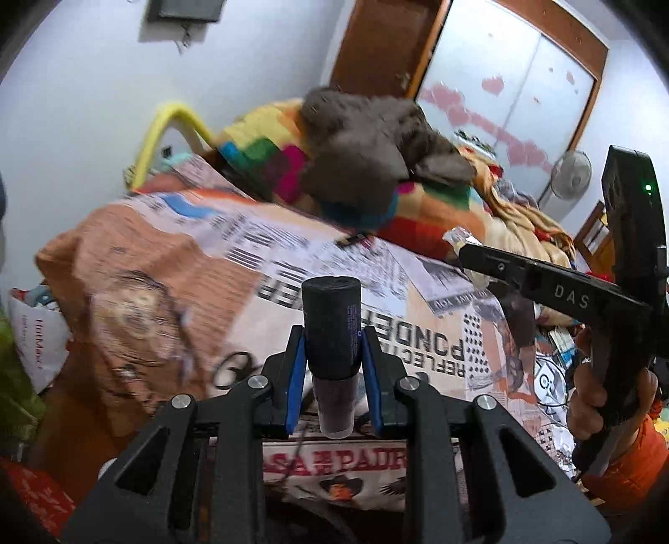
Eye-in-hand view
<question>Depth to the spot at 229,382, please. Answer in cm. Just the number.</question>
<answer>26.0</answer>
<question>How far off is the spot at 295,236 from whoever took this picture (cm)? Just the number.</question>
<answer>45.5</answer>
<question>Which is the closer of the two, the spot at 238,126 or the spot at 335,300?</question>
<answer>spot at 335,300</answer>
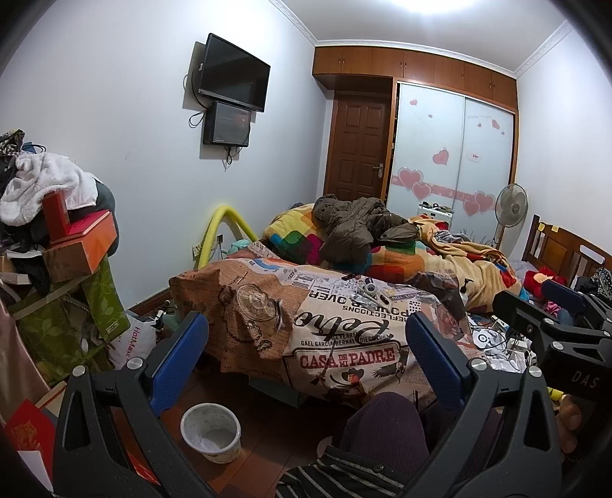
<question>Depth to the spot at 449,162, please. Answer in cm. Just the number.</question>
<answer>210.4</answer>
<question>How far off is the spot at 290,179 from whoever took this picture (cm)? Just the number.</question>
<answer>257.8</answer>
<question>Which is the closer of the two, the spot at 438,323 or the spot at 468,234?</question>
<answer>spot at 438,323</answer>
